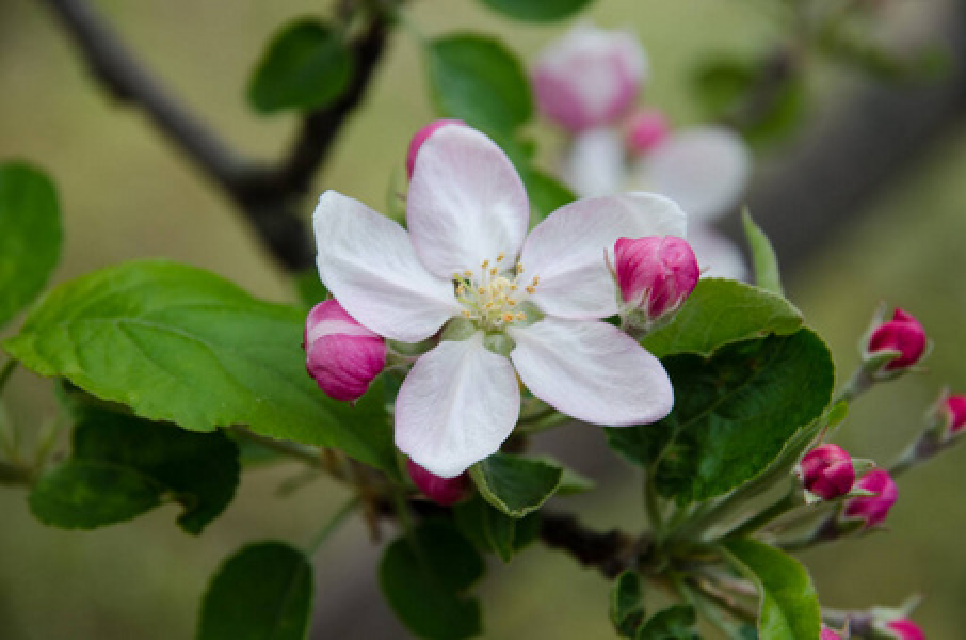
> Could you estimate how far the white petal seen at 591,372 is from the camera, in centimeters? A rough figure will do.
17cm
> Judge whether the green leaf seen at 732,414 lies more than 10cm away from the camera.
yes
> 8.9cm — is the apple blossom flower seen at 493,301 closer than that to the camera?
no
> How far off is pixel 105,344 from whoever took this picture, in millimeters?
177mm
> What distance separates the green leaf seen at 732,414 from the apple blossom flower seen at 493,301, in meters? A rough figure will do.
0.03m
